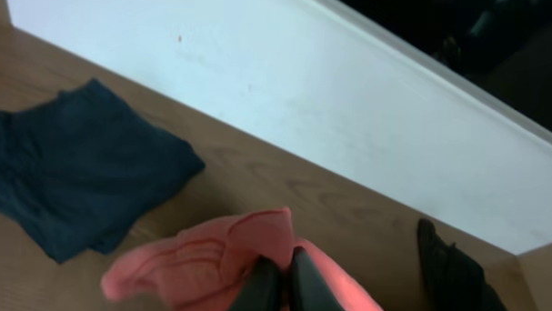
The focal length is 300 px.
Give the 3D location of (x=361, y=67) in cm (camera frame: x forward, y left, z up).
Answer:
(60.5, -17.6, 18.1)

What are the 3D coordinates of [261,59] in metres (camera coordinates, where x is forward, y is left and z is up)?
(0.629, 0.031, 0.203)

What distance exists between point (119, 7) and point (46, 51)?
0.705 ft

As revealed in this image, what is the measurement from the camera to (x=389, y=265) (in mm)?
734

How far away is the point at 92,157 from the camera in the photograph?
0.494 meters

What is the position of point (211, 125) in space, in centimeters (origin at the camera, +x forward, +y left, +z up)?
(74.6, 16.1, 7.6)

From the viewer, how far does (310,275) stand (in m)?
0.071

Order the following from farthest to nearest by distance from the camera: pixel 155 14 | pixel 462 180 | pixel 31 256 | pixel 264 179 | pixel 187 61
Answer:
1. pixel 462 180
2. pixel 264 179
3. pixel 187 61
4. pixel 155 14
5. pixel 31 256

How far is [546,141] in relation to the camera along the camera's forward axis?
0.678 m

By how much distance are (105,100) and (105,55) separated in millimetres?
209

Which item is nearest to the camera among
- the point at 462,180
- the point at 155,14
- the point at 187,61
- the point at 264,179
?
the point at 155,14

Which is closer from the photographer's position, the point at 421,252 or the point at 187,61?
the point at 187,61

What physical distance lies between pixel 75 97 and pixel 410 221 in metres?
0.885

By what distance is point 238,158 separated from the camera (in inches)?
28.40

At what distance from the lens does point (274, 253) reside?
8.4 centimetres

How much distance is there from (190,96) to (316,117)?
0.312 metres

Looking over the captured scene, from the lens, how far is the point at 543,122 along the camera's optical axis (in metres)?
0.741

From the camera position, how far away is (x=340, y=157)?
2.621 ft

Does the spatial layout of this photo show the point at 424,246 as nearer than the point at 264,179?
No

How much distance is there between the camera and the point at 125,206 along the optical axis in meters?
0.466

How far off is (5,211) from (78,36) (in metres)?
0.417

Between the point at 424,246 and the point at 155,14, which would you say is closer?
the point at 155,14

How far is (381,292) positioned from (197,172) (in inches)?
19.61
